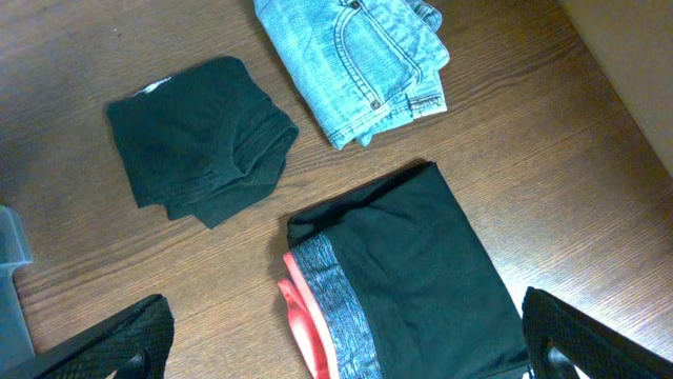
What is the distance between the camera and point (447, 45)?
40.0cm

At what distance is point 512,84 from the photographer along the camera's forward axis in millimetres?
394

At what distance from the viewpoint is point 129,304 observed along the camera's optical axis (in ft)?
1.104

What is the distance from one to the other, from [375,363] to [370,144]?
216mm

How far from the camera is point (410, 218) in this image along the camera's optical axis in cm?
34.4

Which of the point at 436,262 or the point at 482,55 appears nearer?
the point at 436,262

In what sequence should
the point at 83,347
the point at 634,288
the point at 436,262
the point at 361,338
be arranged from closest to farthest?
the point at 83,347
the point at 361,338
the point at 436,262
the point at 634,288

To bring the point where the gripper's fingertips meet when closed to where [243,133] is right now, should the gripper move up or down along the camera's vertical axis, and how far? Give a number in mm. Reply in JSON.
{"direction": "up", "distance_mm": 90}

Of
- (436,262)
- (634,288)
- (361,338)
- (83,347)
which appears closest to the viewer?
(83,347)

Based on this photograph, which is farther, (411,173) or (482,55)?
(482,55)

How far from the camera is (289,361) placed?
334 millimetres

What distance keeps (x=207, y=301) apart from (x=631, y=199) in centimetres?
47.0

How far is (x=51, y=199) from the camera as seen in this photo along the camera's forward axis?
0.351 metres

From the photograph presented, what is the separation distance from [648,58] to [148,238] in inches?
21.97

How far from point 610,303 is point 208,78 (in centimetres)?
48.1

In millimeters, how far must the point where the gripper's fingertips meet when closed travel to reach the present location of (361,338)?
225

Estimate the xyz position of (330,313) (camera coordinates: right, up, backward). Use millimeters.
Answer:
(-2, -107, -294)

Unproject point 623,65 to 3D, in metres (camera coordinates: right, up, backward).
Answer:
(0.330, 0.140, -0.385)

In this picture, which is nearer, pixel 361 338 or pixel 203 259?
pixel 361 338

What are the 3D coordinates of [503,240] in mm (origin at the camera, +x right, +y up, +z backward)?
(181, -56, -363)

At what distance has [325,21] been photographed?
13.84 inches

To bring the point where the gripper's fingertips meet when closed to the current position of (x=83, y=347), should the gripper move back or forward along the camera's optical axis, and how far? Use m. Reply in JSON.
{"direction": "back", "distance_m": 0.030}

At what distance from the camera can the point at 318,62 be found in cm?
34.6

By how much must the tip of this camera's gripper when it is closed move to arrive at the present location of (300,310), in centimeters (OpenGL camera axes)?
(-3.0, -7.6, -21.7)

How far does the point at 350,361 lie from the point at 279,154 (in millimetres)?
206

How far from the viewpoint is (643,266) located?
364mm

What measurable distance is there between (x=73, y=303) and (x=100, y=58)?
10.41 inches
